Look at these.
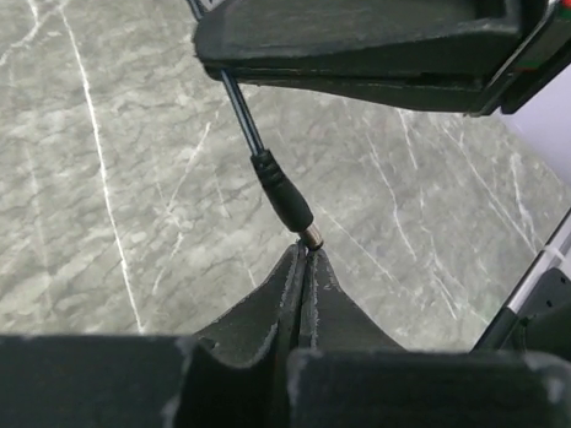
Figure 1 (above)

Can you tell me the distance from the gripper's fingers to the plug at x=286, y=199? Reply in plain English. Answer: About 2.8 cm from the plug at x=286, y=199.
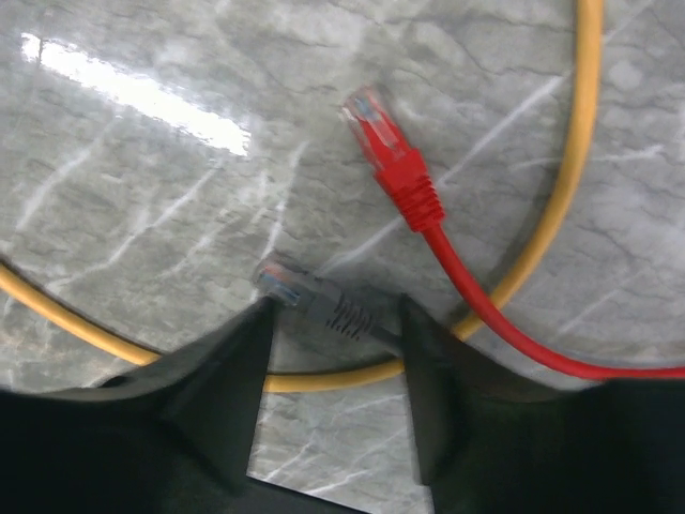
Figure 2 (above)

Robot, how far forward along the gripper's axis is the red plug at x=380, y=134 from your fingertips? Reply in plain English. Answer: The red plug at x=380, y=134: 1.9 cm.
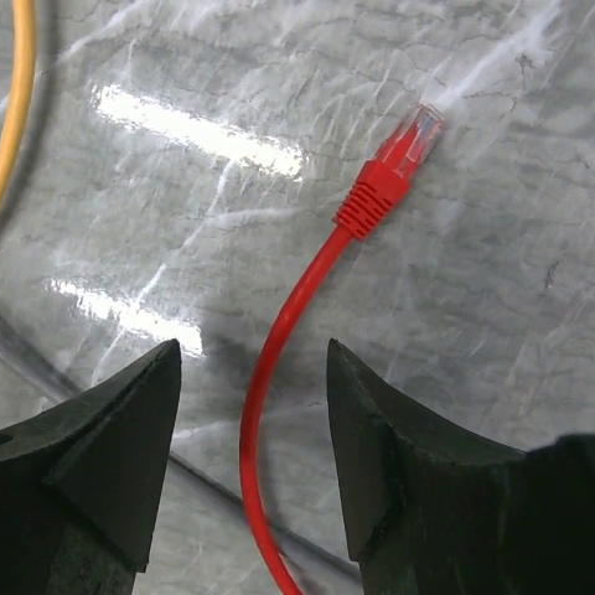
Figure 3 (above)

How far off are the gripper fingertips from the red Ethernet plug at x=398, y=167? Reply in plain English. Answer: It measures 7.2 cm.
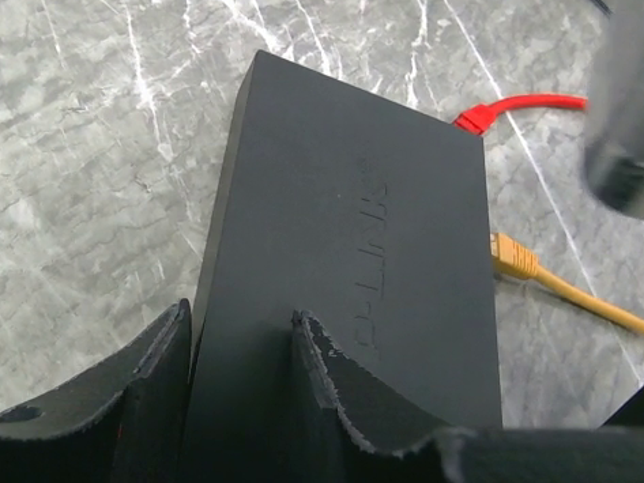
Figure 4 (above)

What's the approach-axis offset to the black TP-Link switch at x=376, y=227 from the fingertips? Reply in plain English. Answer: The black TP-Link switch at x=376, y=227: 3.9 cm.
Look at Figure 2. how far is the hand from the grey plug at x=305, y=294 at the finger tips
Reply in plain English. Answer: Looks like 1.5 cm.
